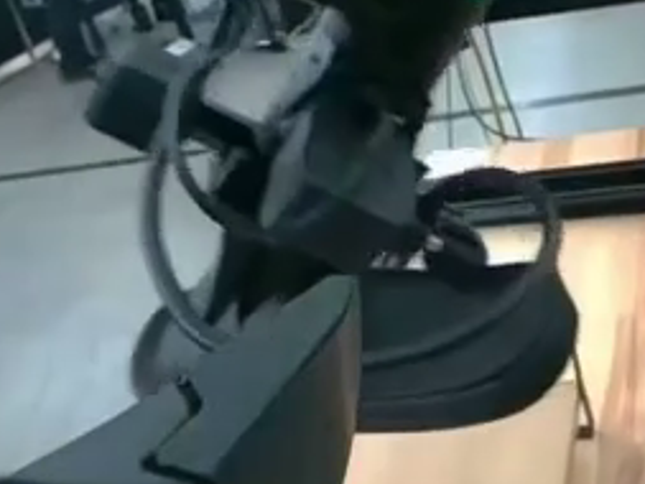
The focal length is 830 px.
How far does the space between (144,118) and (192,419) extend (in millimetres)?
277

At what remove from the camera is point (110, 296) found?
2961mm

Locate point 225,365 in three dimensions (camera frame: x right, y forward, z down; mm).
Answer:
(-9, 82, 12)

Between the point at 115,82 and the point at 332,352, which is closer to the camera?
the point at 332,352

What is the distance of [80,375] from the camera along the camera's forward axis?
2601 millimetres

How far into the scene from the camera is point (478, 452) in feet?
1.73

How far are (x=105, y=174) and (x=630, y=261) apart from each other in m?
3.56

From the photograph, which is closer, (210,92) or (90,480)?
(90,480)

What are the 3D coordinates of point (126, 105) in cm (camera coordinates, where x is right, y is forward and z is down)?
(-7.4, 33.1, -5.3)

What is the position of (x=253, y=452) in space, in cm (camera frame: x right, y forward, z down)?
(-0.5, 6.9, 1.7)

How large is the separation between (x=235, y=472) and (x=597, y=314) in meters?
0.64

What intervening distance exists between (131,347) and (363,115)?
241.5 cm

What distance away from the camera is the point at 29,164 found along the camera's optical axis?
4.44 metres

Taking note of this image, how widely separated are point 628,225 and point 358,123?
1.646ft

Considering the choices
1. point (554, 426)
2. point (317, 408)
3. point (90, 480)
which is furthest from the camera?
point (554, 426)

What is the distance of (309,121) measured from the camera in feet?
1.04

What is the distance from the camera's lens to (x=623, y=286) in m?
0.68

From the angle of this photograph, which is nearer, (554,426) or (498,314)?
(498,314)

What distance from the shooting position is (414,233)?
0.31 m

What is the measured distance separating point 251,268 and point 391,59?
0.11 meters

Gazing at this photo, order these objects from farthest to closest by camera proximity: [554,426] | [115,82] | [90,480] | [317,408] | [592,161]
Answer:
[592,161] → [554,426] → [115,82] → [317,408] → [90,480]

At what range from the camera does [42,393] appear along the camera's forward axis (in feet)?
8.50

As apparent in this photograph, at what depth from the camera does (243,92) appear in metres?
0.34
